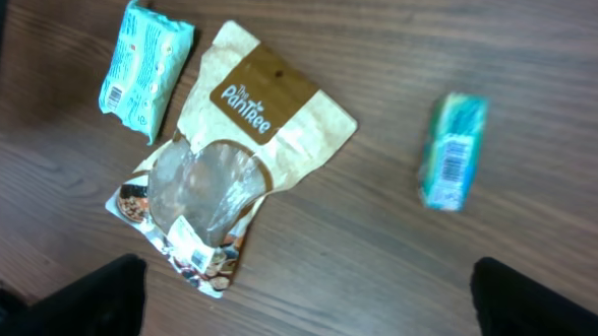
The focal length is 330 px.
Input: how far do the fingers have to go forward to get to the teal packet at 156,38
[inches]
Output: About 9.4 inches.
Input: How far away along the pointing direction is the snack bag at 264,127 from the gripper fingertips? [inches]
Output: About 6.9 inches.
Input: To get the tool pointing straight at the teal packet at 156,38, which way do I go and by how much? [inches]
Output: 5.8 inches to the left and 1.6 inches up.
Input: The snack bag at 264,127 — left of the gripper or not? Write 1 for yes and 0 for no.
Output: 1
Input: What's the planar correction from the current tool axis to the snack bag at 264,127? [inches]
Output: 1.7 inches to the left and 0.8 inches down.
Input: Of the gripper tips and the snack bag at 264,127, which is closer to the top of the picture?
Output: The snack bag at 264,127.
